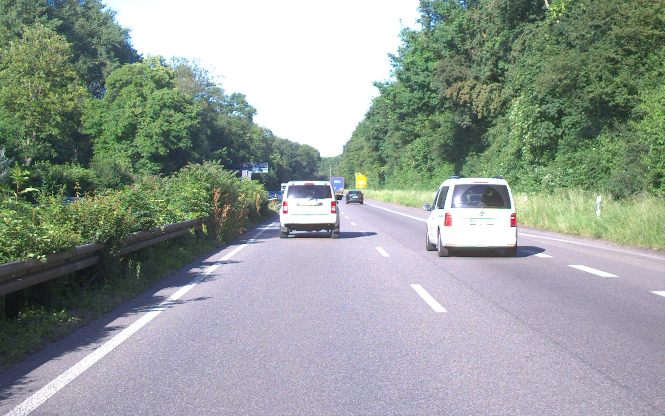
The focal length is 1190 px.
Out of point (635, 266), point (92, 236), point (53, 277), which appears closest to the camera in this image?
point (53, 277)

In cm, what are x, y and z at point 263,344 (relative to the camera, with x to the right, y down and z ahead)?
(-65, 137, 1162)

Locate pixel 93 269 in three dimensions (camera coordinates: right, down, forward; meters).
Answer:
(-3.40, 0.94, 17.04)

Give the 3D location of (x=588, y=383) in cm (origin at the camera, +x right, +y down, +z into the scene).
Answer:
(205, 142, 944)

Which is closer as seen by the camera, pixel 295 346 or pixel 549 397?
pixel 549 397

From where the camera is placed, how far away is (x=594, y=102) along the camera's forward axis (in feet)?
151

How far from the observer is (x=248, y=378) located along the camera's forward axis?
9.52 metres

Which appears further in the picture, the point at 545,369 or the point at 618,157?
the point at 618,157

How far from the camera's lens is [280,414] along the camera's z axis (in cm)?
812

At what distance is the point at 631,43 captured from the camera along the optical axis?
4445 centimetres

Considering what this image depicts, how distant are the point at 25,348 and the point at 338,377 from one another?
9.81 feet

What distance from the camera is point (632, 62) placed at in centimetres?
4469

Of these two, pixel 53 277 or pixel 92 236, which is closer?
pixel 53 277

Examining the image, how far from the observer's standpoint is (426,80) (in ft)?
261

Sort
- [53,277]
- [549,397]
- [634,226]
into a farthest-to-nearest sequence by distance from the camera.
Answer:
[634,226] > [53,277] > [549,397]

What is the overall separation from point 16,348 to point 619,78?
36336 mm

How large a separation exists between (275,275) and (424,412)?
12194 millimetres

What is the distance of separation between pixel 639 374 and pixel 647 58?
1395 inches

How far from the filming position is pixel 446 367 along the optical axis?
33.4 ft

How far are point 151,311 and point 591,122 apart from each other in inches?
1612

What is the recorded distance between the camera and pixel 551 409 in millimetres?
8365

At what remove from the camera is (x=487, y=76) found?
7980 centimetres

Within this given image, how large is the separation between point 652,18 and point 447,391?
37.1 m
